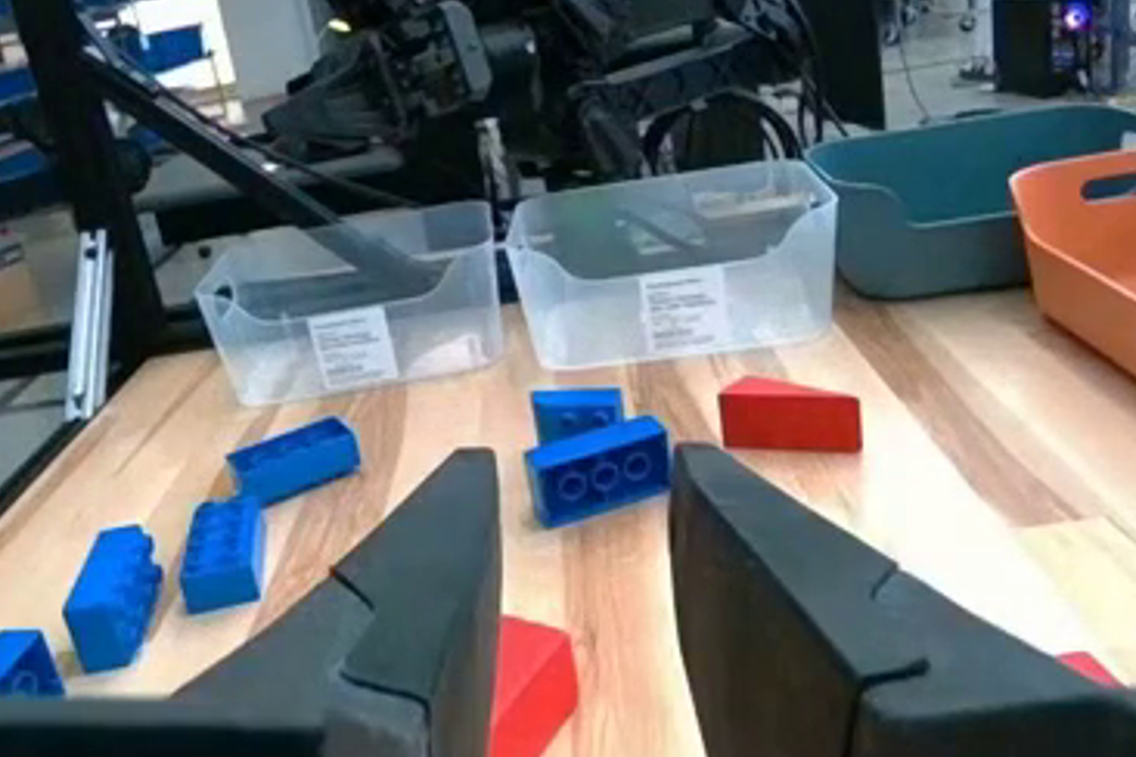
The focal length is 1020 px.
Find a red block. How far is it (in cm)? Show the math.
Position in the image: (780, 414)
Edges: (720, 411), (857, 416)
Size in pixels = √((857 − 720)² + (416 − 411)²) = 137 px
Real size ≈ 6.2 cm
Depth = focal length × real size / size in pixels = 1020 × 6.2 / 137 = 46.2 cm
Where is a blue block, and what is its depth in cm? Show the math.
Position in the image: (600, 470)
Edges: (589, 431), (610, 506)
Size in pixels = √((610 − 589)² + (506 − 431)²) = 78 px
Real size ≈ 3.7 cm
Depth = focal length × real size / size in pixels = 1020 × 3.7 / 78 = 48.4 cm
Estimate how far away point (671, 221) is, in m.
0.725
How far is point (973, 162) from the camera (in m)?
0.715
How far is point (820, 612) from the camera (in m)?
0.069
